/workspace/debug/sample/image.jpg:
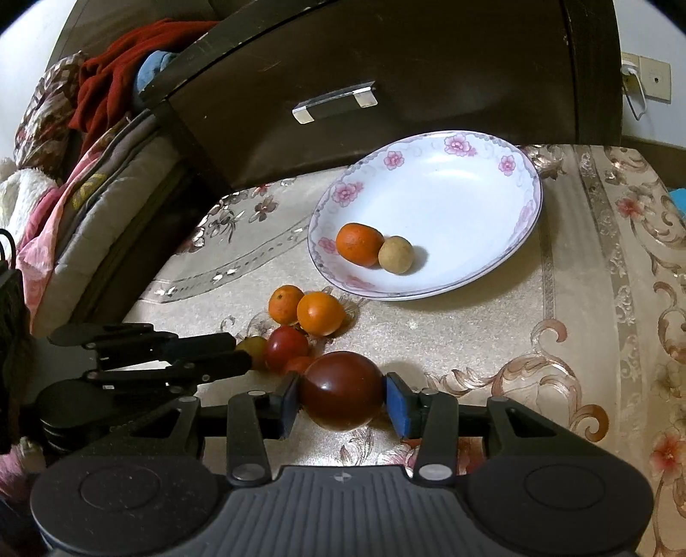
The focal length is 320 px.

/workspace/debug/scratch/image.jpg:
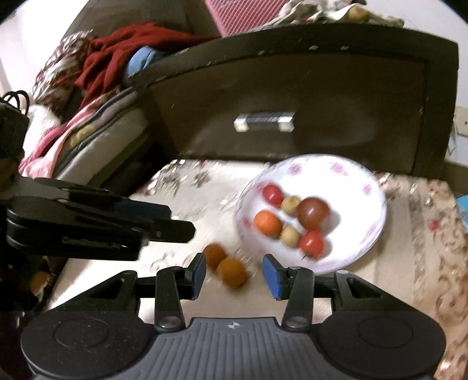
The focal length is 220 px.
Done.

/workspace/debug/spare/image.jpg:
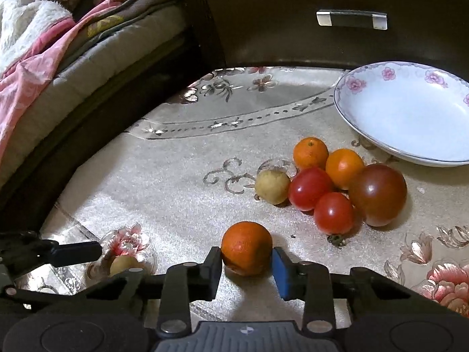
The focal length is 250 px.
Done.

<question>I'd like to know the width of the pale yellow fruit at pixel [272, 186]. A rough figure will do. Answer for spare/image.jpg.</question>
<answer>3 centimeters</answer>
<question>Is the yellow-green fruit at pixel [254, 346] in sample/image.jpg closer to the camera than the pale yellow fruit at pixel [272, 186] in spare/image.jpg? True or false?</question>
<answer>false</answer>
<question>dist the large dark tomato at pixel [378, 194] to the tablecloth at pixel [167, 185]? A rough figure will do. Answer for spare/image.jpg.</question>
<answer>20 centimeters</answer>
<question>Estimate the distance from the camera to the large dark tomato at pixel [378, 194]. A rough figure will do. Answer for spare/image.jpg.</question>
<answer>14 centimeters</answer>
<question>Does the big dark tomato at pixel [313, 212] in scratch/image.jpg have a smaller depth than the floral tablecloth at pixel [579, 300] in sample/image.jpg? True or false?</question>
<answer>false</answer>
